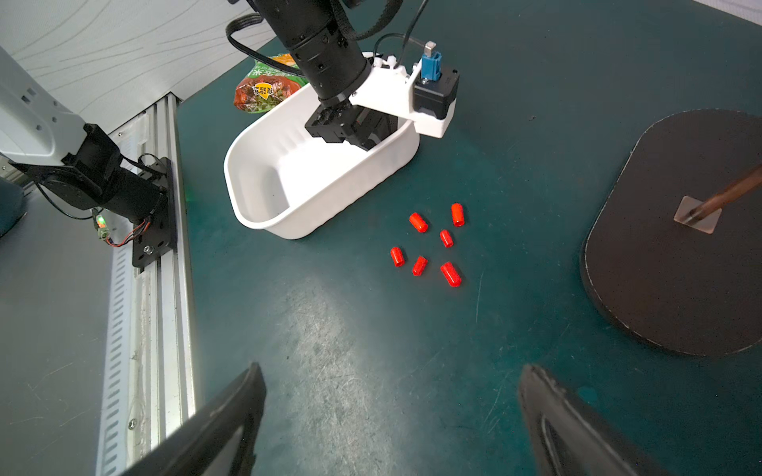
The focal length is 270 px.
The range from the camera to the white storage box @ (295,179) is 403 mm.
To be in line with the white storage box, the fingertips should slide 142 mm to the left.
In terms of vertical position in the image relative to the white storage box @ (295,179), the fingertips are further down.
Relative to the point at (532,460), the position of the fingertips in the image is higher.
